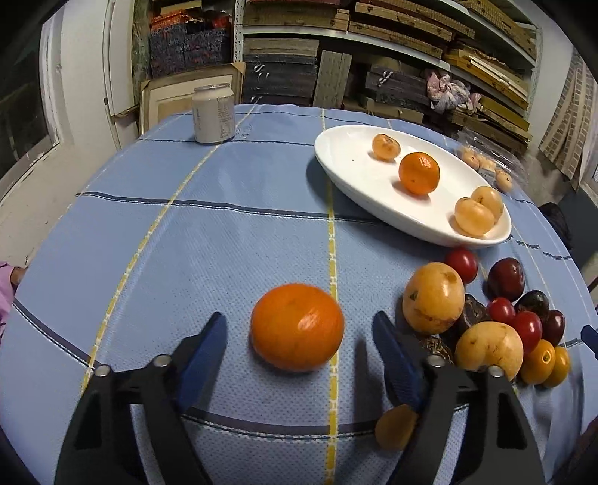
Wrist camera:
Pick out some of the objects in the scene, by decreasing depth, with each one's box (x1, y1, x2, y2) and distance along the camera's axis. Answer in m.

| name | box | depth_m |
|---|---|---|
| framed picture | [139, 62, 245, 134] | 0.898 |
| white oval plate | [315, 125, 512, 248] | 0.272 |
| silver beverage can | [192, 83, 235, 144] | 0.253 |
| yellow potato | [471, 186, 504, 222] | 0.191 |
| red cherry tomato | [444, 248, 478, 284] | 0.146 |
| yellow potato | [402, 262, 465, 335] | 0.109 |
| yellow potato | [374, 404, 418, 450] | 0.078 |

